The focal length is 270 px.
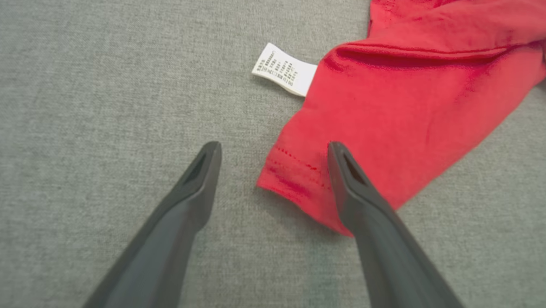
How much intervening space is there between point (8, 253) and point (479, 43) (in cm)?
24.9

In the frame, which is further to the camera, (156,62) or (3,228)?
(156,62)

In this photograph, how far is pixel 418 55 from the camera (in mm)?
148

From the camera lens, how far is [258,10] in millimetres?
168

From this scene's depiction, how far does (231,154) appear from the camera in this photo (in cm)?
11.9

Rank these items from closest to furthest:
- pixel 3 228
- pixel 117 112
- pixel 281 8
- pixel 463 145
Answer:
pixel 3 228 < pixel 117 112 < pixel 463 145 < pixel 281 8

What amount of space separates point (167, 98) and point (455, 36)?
0.556 ft

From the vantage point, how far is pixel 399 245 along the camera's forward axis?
0.220 feet

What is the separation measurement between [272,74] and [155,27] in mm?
72

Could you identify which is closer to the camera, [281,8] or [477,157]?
[477,157]

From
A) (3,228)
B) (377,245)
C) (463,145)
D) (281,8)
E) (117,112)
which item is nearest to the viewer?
(377,245)

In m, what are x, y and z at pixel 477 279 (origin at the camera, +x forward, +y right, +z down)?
(0.125, 0.095, 0.058)

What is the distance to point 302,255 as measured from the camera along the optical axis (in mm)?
112

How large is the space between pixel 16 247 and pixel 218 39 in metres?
0.13

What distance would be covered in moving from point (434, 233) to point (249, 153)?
0.311ft

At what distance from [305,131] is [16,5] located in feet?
0.57

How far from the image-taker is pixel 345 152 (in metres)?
0.10

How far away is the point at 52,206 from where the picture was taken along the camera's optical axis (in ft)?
0.32

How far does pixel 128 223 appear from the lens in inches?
3.94

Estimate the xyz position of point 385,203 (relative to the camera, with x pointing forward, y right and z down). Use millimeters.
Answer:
(78, 33, 14)

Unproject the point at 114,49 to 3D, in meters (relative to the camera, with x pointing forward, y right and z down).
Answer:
(0.130, -0.082, -0.054)

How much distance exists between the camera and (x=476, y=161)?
14.8cm

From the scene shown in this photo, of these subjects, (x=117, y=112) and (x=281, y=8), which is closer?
(x=117, y=112)
